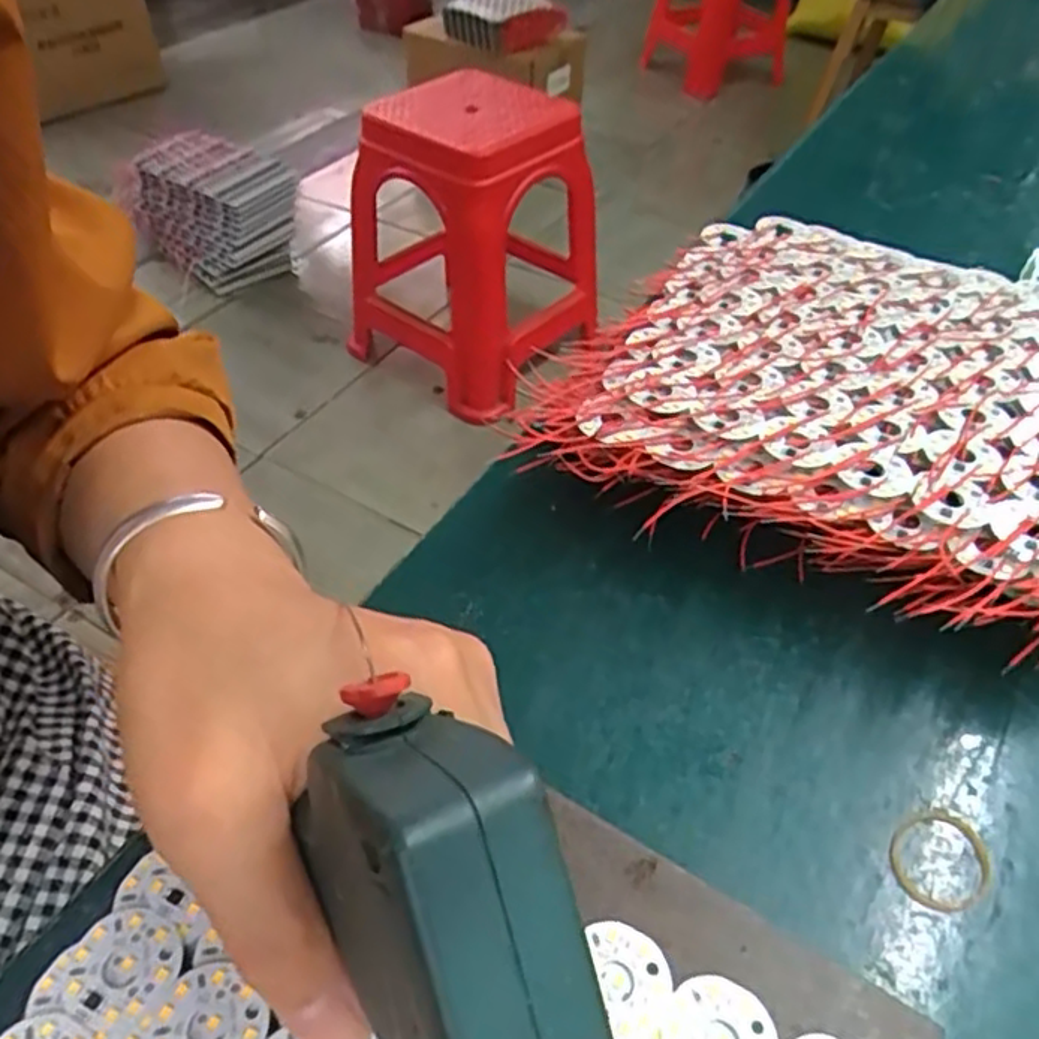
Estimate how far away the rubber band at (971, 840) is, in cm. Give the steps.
Endpoints: (940, 808), (940, 913)
Physical size: about 3.6 cm
Size in the image = 913 - 808 = 105 px
Focal length: about 830 px
Distance = focal length * physical size / size in the image = 830 * 3.6 / 105 = 28.5 cm
